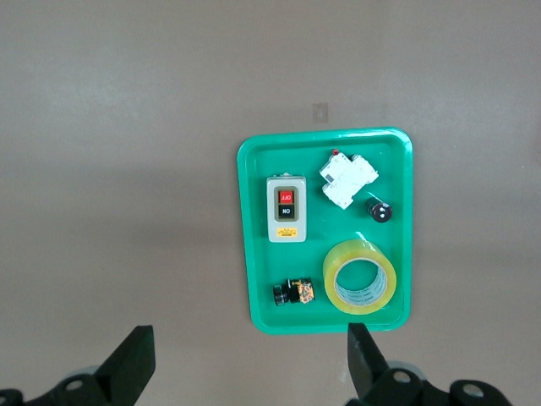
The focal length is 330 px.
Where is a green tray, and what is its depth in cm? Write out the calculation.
Pixel: (299, 154)
Opposite edges: (323, 131), (332, 331)
Apparent size = sqrt((332 - 323)^2 + (331 - 131)^2) = 200 px
Physical size ≈ 33.4 cm
Depth = focal length * physical size / apparent size = 330 * 33.4 / 200 = 55.1 cm
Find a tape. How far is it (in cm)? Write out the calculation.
Pixel: (367, 300)
Opposite edges: (359, 239), (359, 314)
Apparent size = 314 - 239 = 75 px
Physical size ≈ 11.8 cm
Depth = focal length * physical size / apparent size = 330 * 11.8 / 75 = 51.9 cm
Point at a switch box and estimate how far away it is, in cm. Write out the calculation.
Pixel: (286, 189)
Opposite edges: (285, 174), (287, 242)
Apparent size = sqrt((287 - 285)^2 + (242 - 174)^2) = 68 px
Physical size ≈ 10.2 cm
Depth = focal length * physical size / apparent size = 330 * 10.2 / 68 = 49.5 cm
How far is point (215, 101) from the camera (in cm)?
50.7
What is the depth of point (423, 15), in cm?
46.7
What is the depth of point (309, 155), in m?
0.514
